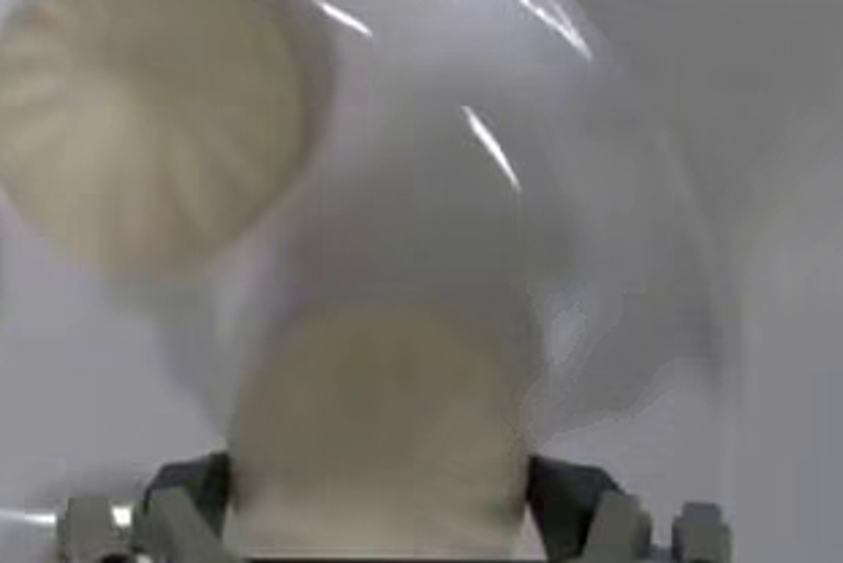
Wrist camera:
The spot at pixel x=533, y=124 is 17 millimeters above the tabletop.
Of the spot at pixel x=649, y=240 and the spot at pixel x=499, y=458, the spot at pixel x=499, y=458 is higher.
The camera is 252 millimeters above the tabletop.
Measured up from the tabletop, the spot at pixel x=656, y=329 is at 18 millimeters.
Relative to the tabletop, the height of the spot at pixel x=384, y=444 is 66 millimeters.
